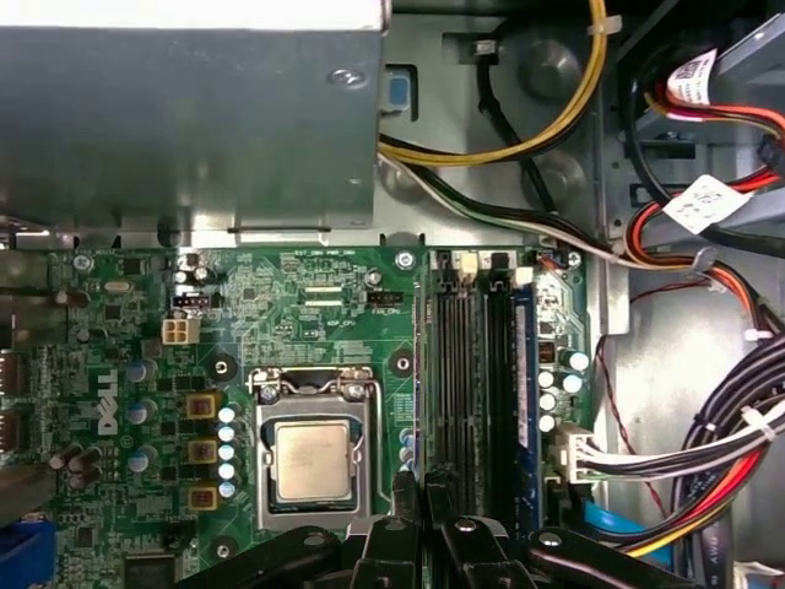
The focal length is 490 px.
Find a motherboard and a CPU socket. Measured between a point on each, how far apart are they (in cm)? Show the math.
Motherboard: at (227, 399), depth ≈ 19.9 cm
CPU socket: at (317, 428), depth ≈ 19.6 cm
Offset across the image ≈ 3.9 cm
Depth offset = 19.9 - 19.6 = 0.3 cm
Straight-line distance = √(offset across the image² + depth offset²) = √(3.9² + 0.3²) = 3.9 cm
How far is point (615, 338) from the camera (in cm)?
22.3
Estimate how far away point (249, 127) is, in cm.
9.6
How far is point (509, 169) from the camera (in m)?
0.220
